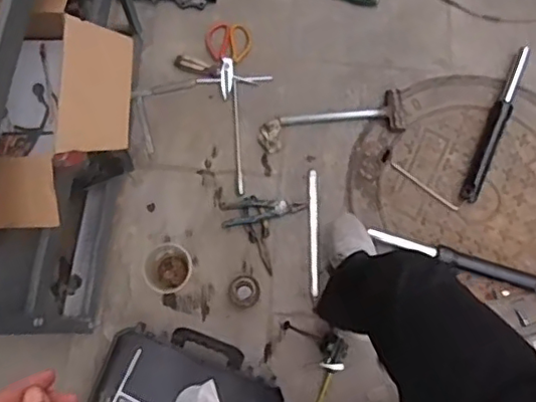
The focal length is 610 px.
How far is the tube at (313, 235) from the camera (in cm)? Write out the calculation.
Endpoints: (312, 169), (315, 301)
Real span ≈ 29.5 cm
Span in pixels = sqrt((315 - 312)^2 + (301 - 169)^2) = 132 px
Depth = focal length * real span / span in pixels = 610 * 29.5 / 132 = 136.3 cm
